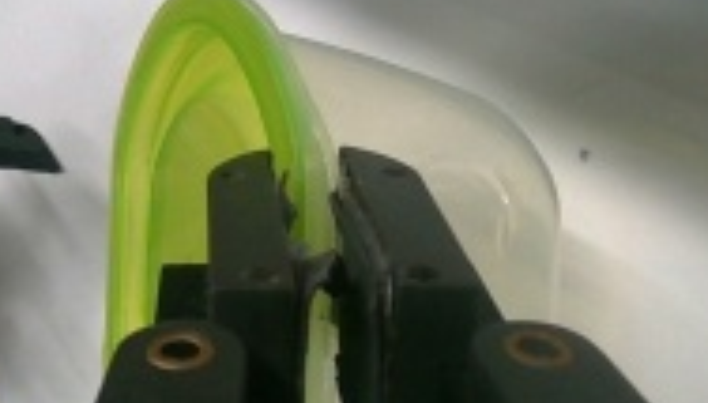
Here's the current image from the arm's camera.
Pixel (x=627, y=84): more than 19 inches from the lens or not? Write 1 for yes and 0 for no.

0

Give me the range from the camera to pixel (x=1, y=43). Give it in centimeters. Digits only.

42.0

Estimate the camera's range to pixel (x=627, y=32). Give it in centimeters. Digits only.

20.2

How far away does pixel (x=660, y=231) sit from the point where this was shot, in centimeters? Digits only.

18.1

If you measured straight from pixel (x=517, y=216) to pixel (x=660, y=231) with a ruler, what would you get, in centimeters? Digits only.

3.3

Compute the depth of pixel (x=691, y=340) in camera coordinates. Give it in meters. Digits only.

0.170

